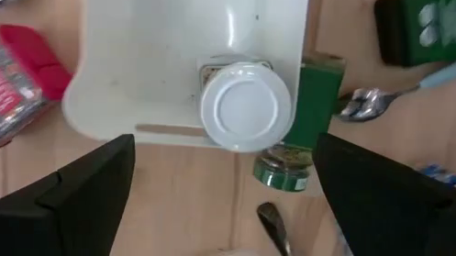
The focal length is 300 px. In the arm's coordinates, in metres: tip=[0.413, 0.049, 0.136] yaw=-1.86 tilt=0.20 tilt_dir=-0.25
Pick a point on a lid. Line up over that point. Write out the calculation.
Lid: pixel (245, 104)
Spot straight below the gripper: (219, 122)
Offset right in the image ≈ 0.013 m
Offset up in the image ≈ 0.008 m
Image right, in the arm's axes = (cos(yaw), sin(yaw)) = (cos(-1.86), sin(-1.86)) = (-0.285, -0.958)
Image up, in the arm's axes = (-sin(yaw), cos(yaw)) = (0.958, -0.285)
Move = offset right × image right + offset up × image up = 0.013 × (-0.285, -0.958) + 0.008 × (0.958, -0.285) = (0.004, -0.015) m
Goal = tip + move = (0.413, 0.049) + (0.004, -0.015) = (0.417, 0.034) m
Distance to move = √(0.004² + (-0.015)²) = 0.016 m
Lined up to begin with (within 0.02 m)? 0.016 < 0.02, so yes
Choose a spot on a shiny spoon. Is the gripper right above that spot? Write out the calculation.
Shiny spoon: pixel (363, 105)
Spot straight below the gripper: (219, 122)
Offset right in the image ≈ 0.127 m
Offset up in the image ≈ -0.011 m, ignoring height (the point only appears above the landing spot because of the viewpoint)
Image right, in the arm's axes = (cos(yaw), sin(yaw)) = (cos(-1.86), sin(-1.86)) = (-0.285, -0.958)
Image up, in the arm's axes = (-sin(yaw), cos(yaw)) = (0.958, -0.285)
Move = offset right × image right + offset up × image up = 0.127 × (-0.285, -0.958) + (-0.011) × (0.958, -0.285) = (-0.047, -0.119) m
Goal = tip + move = (0.413, 0.049) + (-0.047, -0.119) = (0.366, -0.070) m
Distance to move = √((-0.047)² + (-0.119)²) = 0.128 m
Lined up (within 0.02 m)? 0.128 ≥ 0.02, so no
